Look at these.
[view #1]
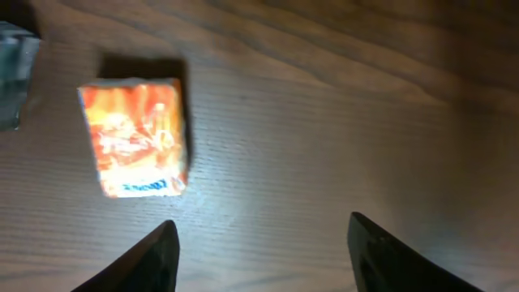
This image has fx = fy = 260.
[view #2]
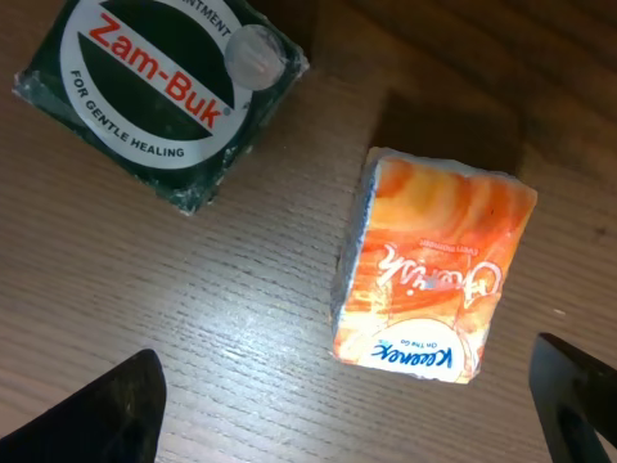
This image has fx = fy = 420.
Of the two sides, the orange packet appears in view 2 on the right.
